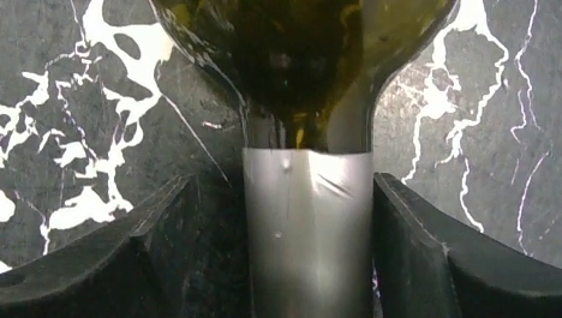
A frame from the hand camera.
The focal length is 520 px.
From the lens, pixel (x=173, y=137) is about 15.4 centimeters away.
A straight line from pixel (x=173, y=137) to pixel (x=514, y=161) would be 10.4 centimeters long.
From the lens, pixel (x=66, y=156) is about 15.3 centimeters away.
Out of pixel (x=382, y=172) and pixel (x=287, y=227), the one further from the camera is pixel (x=382, y=172).
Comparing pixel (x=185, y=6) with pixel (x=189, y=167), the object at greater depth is pixel (x=189, y=167).
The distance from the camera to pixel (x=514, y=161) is 16.0 centimeters.
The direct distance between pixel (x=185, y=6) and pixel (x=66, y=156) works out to 7.0 centimeters.
